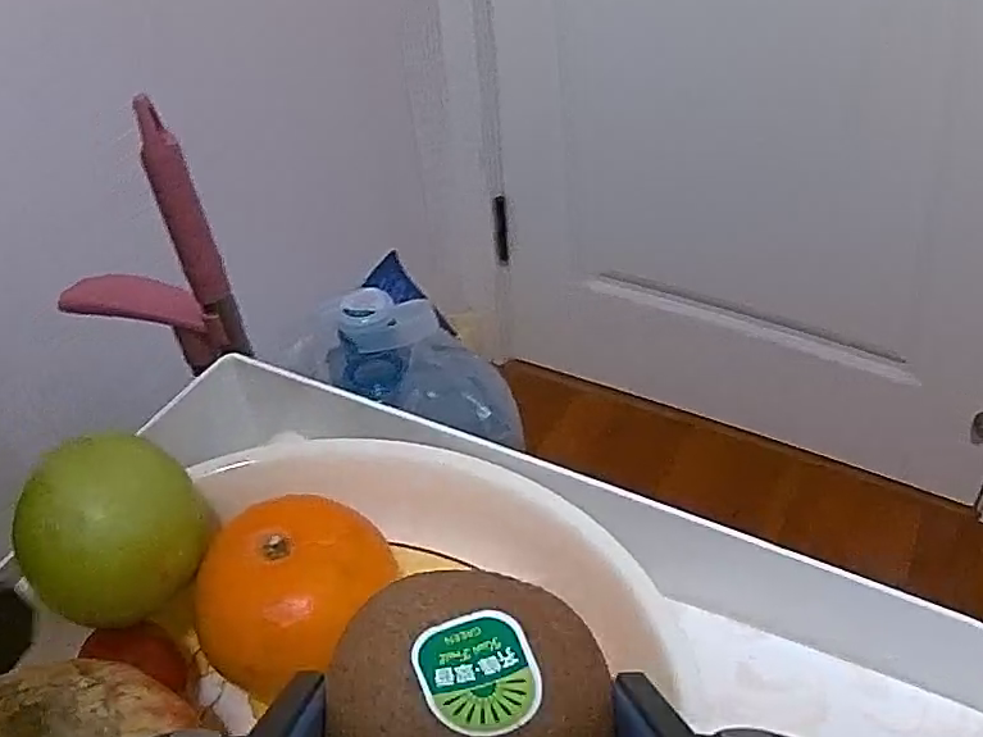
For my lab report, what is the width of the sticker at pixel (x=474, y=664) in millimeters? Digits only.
16
